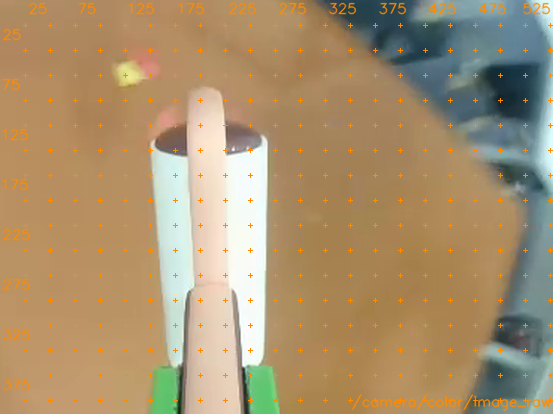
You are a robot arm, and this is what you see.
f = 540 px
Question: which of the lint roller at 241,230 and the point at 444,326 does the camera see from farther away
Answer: point at 444,326

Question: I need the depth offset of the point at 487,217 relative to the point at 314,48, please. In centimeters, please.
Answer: 35.1

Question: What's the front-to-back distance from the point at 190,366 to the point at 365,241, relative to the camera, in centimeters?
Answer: 54.7

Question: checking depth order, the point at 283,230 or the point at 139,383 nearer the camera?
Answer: point at 139,383

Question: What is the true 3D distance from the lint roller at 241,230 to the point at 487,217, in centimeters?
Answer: 83.7

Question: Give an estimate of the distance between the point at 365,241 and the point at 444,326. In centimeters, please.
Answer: 30.2

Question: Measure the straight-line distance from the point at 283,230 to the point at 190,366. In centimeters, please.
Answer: 44.5

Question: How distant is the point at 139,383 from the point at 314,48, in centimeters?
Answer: 39.0

